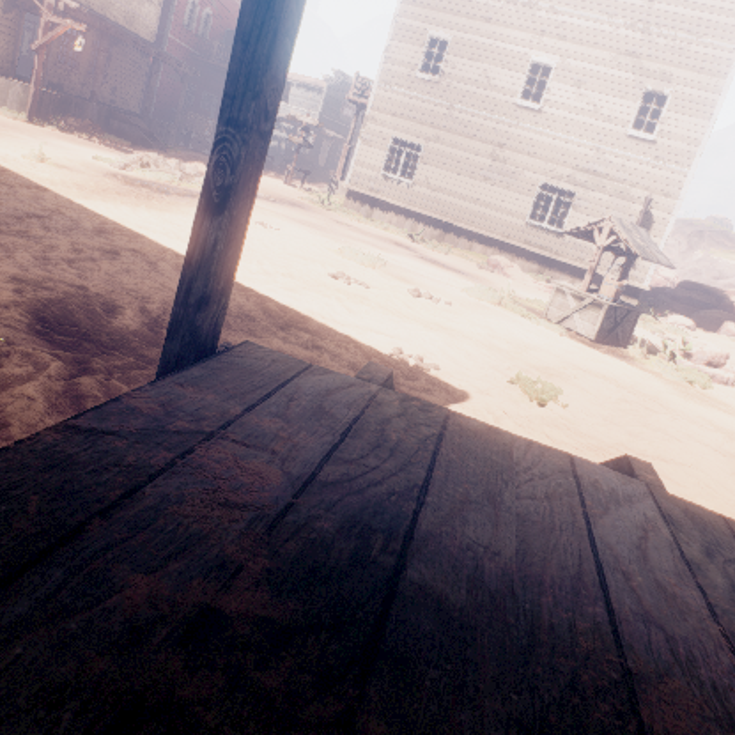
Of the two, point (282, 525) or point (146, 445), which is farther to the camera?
point (146, 445)

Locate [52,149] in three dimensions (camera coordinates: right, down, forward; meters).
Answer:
(-6.94, -4.88, 12.90)

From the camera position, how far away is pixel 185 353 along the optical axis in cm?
185

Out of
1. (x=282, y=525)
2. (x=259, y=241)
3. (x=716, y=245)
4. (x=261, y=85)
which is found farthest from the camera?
(x=716, y=245)

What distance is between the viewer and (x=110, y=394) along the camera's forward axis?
3020 millimetres

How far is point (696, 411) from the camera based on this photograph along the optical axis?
7.28 meters

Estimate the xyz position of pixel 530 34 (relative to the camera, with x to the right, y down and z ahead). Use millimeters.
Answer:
(5717, -11700, 18407)

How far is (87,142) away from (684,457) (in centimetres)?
1769

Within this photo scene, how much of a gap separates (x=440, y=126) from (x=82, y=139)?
38.8 ft

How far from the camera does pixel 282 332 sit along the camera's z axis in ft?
17.6

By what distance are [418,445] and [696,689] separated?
829mm

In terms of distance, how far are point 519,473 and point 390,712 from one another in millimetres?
932

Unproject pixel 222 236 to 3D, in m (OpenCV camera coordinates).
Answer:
(-0.43, -0.40, 1.73)

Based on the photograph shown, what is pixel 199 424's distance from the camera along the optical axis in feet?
4.68

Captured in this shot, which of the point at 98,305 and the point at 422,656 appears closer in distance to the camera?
the point at 422,656

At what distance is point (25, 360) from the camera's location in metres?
2.99

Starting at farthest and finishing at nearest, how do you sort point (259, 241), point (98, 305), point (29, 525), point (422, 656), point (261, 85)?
point (259, 241), point (98, 305), point (261, 85), point (29, 525), point (422, 656)

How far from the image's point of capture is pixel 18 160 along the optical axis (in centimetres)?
995

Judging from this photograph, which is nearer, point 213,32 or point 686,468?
point 686,468

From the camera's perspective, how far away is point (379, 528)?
1203mm

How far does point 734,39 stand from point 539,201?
7755 mm

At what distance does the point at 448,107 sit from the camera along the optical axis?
2003 centimetres

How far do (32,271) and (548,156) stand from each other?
59.6ft
